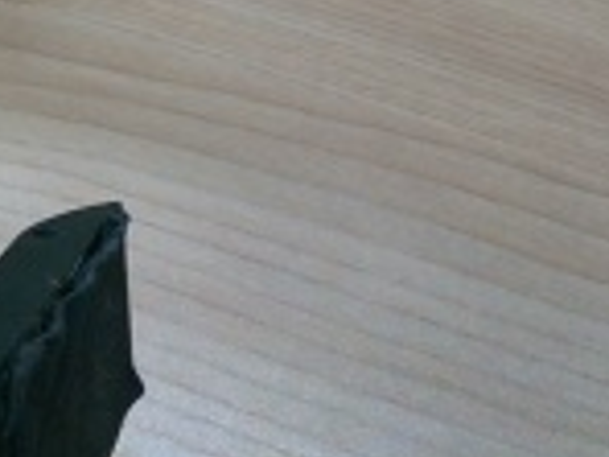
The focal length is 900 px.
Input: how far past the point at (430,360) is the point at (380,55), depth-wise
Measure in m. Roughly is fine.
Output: About 0.04 meters
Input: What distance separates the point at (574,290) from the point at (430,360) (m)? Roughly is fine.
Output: About 0.03 meters
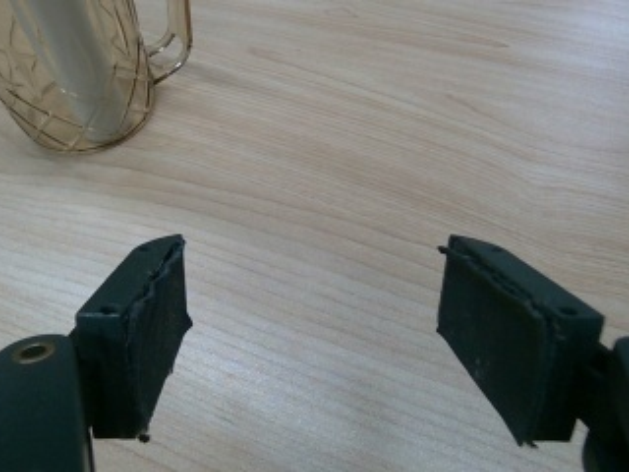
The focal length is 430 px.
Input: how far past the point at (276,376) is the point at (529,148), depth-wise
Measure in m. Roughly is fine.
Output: About 0.07 meters
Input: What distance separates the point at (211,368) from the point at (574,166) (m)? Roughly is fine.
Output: About 0.19 meters
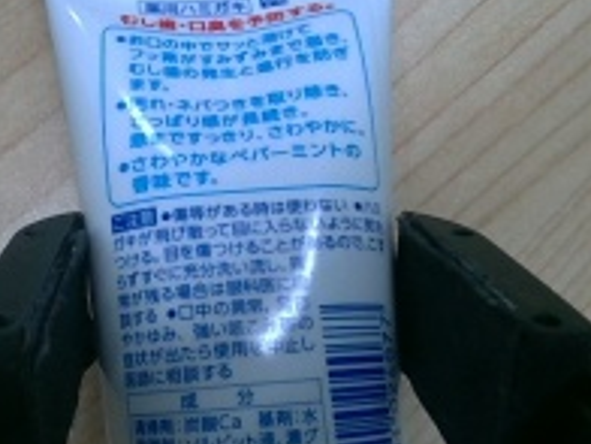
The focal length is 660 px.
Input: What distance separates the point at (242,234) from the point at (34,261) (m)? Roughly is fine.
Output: About 0.03 meters
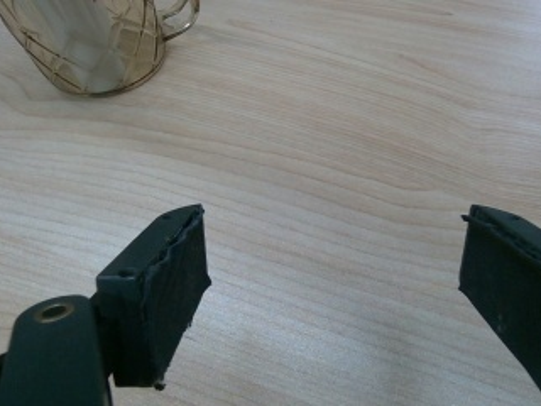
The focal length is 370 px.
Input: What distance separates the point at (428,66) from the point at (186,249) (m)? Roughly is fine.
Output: About 0.19 meters
